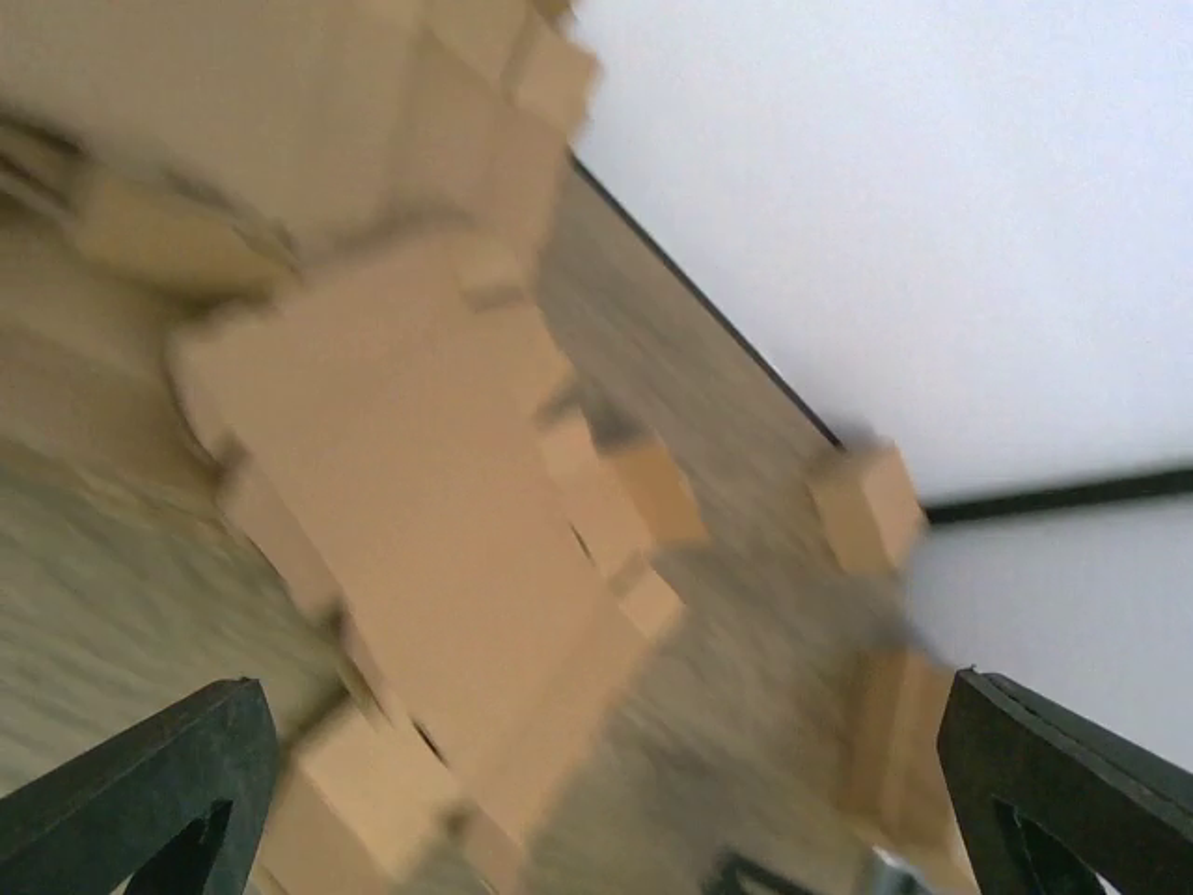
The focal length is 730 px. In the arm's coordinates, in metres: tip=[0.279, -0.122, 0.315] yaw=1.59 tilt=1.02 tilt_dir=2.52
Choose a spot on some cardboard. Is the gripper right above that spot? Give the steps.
Cardboard: pixel (254, 511)
Going straight down, the gripper lands at: (99, 705)
Error right in the picture ≈ 0.032 m
Error up in the picture ≈ 0.078 m
Picture right, in the arm's axes = (cos(yaw), sin(yaw)) = (cos(1.59), sin(1.59)) = (-0.019, 1.000)
Picture up, in the arm's axes = (-sin(yaw), cos(yaw)) = (-1.000, -0.019)
Move = error right × picture right + error up × picture up = 0.032 × (-0.019, 1.000) + 0.078 × (-1.000, -0.019) = (-0.079, 0.031) m
Goal = tip + move = (0.279, -0.122) + (-0.079, 0.031) = (0.200, -0.091) m
Distance to move = √((-0.079)² + 0.031²) = 0.085 m
Lined up (within 0.02 m)? 0.085 ≥ 0.02, so no
